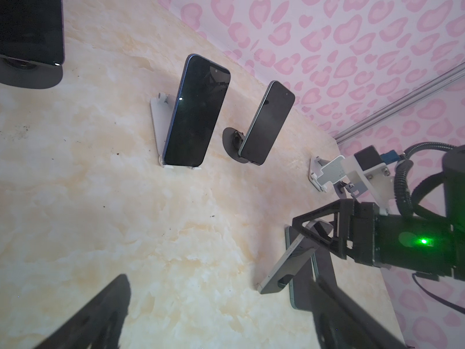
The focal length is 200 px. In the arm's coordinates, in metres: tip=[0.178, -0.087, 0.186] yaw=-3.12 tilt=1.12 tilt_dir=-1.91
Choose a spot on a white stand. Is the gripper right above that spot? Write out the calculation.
White stand: at (162, 104)
Going straight down, the gripper lands at: (121, 295)
Offset right in the image ≈ 0.000 m
Offset up in the image ≈ 0.271 m
Image right, in the arm's axes = (cos(yaw), sin(yaw)) = (cos(-3.12), sin(-3.12)) = (-1.000, -0.022)
Image up, in the arm's axes = (-sin(yaw), cos(yaw)) = (0.022, -1.000)
Move = offset right × image right + offset up × image up = 0.000 × (-1.000, -0.022) + 0.271 × (0.022, -1.000) = (0.006, -0.271) m
Target = tip + move = (0.178, -0.087) + (0.006, -0.271) = (0.184, -0.358) m
Length of the move = √(0.006² + (-0.271)²) = 0.271 m
Lined up (within 0.02 m)? 0.271 ≥ 0.02, so no
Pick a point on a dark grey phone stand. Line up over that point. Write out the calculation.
Dark grey phone stand: at (233, 137)
Going straight down, the gripper lands at: (121, 295)
Offset right in the image ≈ 0.168 m
Offset up in the image ≈ 0.290 m
Image right, in the arm's axes = (cos(yaw), sin(yaw)) = (cos(-3.12), sin(-3.12)) = (-1.000, -0.022)
Image up, in the arm's axes = (-sin(yaw), cos(yaw)) = (0.022, -1.000)
Move = offset right × image right + offset up × image up = 0.168 × (-1.000, -0.022) + 0.290 × (0.022, -1.000) = (-0.162, -0.294) m
Target = tip + move = (0.178, -0.087) + (-0.162, -0.294) = (0.016, -0.381) m
Length of the move = √((-0.162)² + (-0.294)²) = 0.336 m
Lined up before the move (within 0.02 m)? 0.336 ≥ 0.02, so no
